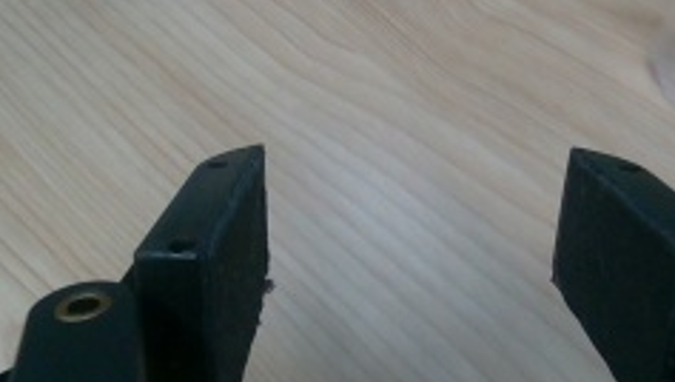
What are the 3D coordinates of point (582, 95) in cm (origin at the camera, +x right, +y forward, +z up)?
(8.1, 20.1, 3.2)

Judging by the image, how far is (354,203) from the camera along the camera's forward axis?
6.93 inches

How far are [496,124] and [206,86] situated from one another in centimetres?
9.3

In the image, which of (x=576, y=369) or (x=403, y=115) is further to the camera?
(x=403, y=115)

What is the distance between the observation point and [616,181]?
8.8 centimetres

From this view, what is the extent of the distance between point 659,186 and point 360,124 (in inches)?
4.47

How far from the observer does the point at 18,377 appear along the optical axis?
2.31 inches

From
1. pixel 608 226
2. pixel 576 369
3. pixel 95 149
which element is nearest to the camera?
pixel 608 226

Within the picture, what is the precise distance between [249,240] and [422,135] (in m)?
0.109

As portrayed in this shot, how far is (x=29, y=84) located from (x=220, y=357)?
156 millimetres

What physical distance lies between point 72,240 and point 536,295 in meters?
0.124

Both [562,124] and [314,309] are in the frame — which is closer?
[314,309]

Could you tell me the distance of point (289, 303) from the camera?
16.0 cm

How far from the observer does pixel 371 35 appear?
0.698 ft

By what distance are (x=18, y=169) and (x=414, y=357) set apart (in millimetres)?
123

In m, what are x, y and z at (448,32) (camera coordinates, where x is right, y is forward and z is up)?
(0.039, 0.214, 0.056)

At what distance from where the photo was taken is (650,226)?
7.7 cm

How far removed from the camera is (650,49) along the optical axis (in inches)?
8.28

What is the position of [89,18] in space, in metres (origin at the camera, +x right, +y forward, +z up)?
(-0.086, 0.214, 0.060)

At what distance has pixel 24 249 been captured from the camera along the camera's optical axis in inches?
6.53

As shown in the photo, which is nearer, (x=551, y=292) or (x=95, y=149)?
(x=551, y=292)

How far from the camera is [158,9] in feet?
0.712

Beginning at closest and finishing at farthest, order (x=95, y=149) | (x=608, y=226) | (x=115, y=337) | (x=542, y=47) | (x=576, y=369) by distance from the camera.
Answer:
(x=115, y=337) → (x=608, y=226) → (x=576, y=369) → (x=95, y=149) → (x=542, y=47)
